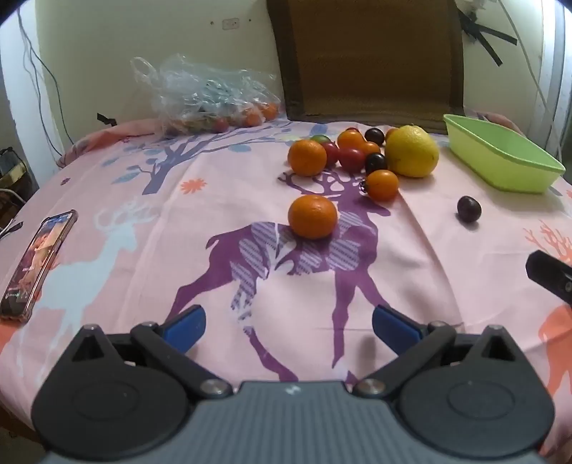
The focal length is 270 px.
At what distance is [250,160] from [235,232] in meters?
0.140

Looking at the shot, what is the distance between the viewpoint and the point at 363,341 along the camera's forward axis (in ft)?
0.474

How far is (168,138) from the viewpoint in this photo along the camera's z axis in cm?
43.1

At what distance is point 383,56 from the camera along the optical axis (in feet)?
1.279

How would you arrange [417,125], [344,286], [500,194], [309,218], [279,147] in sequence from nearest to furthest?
[344,286], [309,218], [500,194], [279,147], [417,125]

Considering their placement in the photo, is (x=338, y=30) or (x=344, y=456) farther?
(x=338, y=30)

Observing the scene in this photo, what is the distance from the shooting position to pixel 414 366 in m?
0.064

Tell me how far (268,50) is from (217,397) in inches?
21.57

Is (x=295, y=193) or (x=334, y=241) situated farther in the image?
(x=295, y=193)

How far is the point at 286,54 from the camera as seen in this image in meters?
0.412

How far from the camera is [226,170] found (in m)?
0.302

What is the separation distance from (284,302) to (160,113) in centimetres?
42.3

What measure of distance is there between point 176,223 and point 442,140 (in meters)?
0.426

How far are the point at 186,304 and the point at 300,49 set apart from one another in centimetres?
47.9

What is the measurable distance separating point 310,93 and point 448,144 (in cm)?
27.7

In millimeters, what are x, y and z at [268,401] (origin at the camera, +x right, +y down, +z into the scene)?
(-6, 36, 54)

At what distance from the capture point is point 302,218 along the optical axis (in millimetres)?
195

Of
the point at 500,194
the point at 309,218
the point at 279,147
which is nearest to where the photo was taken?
the point at 309,218

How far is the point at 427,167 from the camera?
0.255m

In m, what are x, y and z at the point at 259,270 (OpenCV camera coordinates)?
(-0.024, 0.018, 0.190)

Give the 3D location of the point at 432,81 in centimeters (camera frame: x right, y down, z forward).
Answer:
(28.2, -33.1, 40.7)

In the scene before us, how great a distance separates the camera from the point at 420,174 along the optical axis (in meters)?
0.262

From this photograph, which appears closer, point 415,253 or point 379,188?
point 415,253
